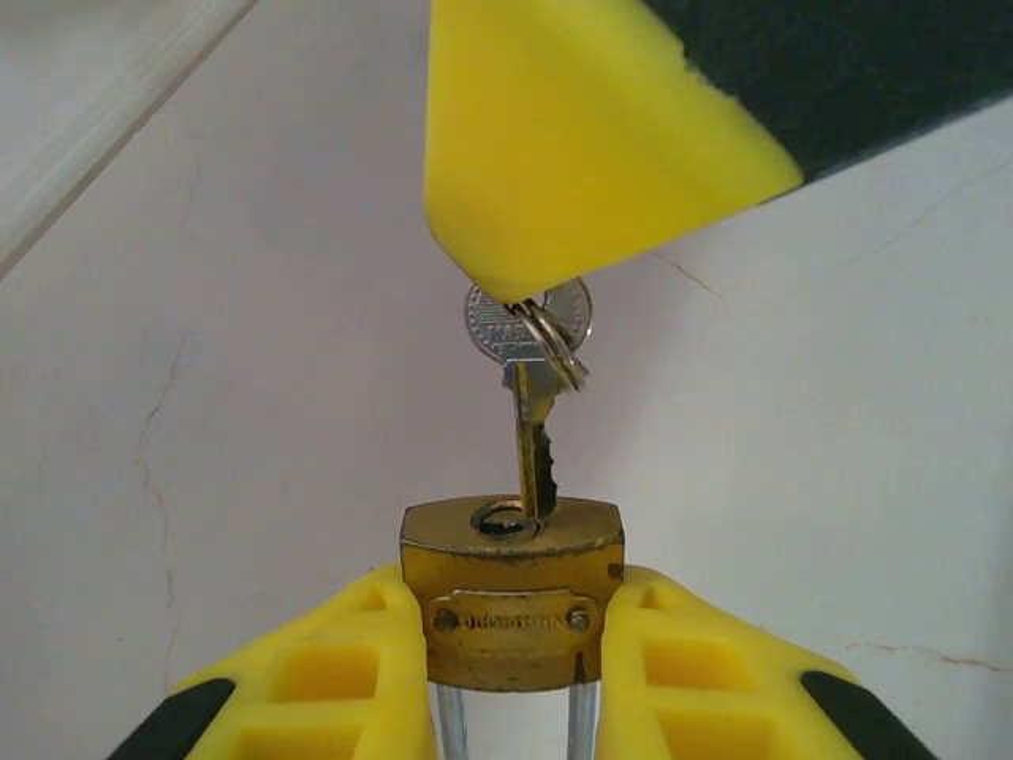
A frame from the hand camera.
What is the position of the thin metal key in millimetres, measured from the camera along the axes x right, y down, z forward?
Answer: (3, -5, 83)
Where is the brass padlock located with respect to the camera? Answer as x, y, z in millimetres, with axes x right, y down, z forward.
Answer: (1, 27, 80)
